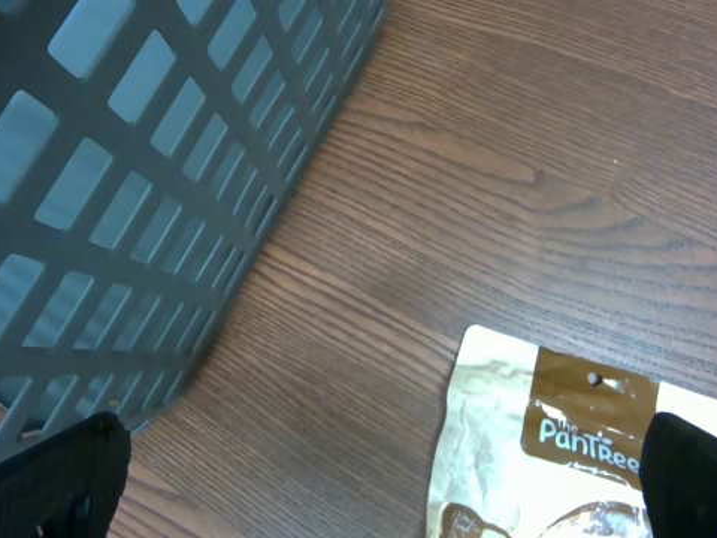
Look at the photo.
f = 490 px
If the image were flipped top to bottom before planning, on which side, right or left, would the brown-and-cream Pantree snack pouch located at column 551, row 411 appear?
=> right
Should a centred tool travel away from or towards the right side of the frame to grab the brown-and-cream Pantree snack pouch located at column 551, row 411?
=> towards
Would the grey basket located at column 114, row 121 get closer to the centre if the camera's view shifted left?
=> yes
If the photo were mistakenly rotated 180 degrees and then flipped left-to-right, which side of centre would the grey basket located at column 114, row 121 be on, left or right?
=> left
